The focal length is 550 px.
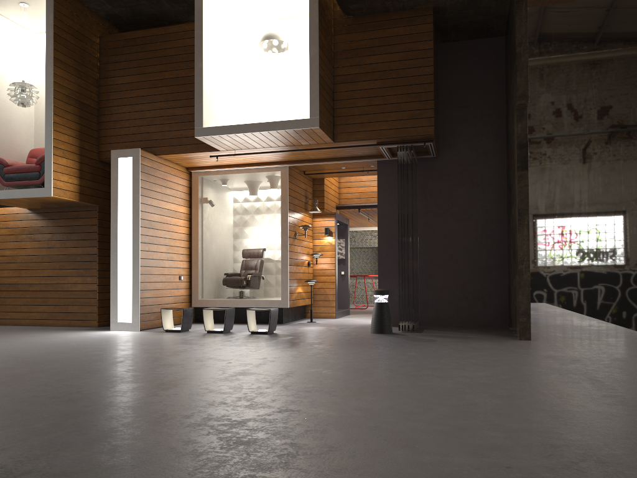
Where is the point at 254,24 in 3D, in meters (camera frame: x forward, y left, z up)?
(10.19, 1.19, 4.47)

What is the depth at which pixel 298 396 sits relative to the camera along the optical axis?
396cm

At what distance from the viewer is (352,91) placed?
349 inches

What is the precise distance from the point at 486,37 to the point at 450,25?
2.82 feet

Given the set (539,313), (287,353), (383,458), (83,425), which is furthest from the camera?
(539,313)

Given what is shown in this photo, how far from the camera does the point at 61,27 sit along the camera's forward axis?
9.21 m

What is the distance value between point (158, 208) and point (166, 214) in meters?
0.29

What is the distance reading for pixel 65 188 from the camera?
9.25 meters

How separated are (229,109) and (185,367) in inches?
218

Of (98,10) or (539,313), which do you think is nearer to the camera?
(98,10)

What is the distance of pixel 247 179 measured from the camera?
11346 mm

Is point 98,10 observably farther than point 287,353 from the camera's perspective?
Yes

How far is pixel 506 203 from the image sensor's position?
31.3ft

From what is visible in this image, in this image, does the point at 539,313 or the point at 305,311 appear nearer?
the point at 305,311

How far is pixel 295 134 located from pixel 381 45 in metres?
2.05

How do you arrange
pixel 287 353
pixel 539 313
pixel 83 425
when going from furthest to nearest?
pixel 539 313, pixel 287 353, pixel 83 425

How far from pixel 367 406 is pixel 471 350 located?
3196mm

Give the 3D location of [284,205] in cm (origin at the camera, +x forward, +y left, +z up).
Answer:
(1046, 64, 115)

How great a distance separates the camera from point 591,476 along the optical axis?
2.33 metres

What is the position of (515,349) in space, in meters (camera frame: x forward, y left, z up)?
(6.57, -2.35, -0.99)

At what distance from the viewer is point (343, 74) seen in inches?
351

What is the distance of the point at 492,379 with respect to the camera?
4582 millimetres

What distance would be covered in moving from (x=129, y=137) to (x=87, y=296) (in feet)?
9.83
